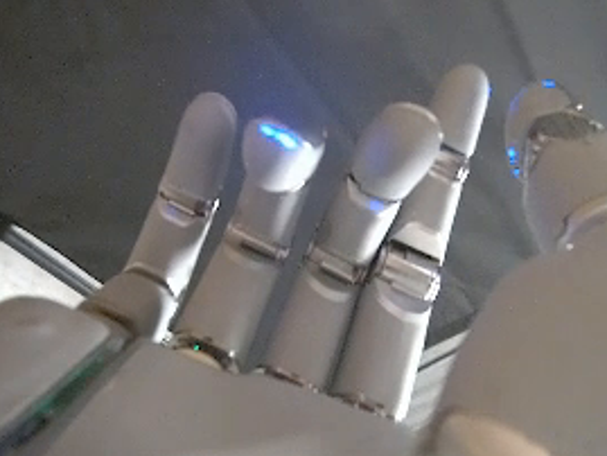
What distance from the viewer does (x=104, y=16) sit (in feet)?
1.611

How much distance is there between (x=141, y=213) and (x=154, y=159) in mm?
76

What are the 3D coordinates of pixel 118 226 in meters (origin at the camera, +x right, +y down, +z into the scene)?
(-0.228, 0.001, 0.637)

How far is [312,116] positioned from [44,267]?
39.2 cm

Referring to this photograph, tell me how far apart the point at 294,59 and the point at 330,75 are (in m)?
0.041

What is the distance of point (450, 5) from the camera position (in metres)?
0.504

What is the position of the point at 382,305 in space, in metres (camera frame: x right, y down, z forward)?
(0.019, 0.017, 0.117)

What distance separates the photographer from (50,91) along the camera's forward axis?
531 millimetres

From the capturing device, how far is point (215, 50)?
516 millimetres

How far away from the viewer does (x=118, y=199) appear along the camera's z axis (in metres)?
0.615

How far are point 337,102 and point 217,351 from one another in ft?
1.561

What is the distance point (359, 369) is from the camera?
110 mm

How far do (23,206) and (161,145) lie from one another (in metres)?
0.185

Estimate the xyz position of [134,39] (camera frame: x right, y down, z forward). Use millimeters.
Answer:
(-162, -166, 505)

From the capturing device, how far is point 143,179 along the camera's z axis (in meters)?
0.600

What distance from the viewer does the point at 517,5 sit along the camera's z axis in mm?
508

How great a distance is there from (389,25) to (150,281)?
1.476 ft

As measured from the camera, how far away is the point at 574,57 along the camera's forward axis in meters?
0.541
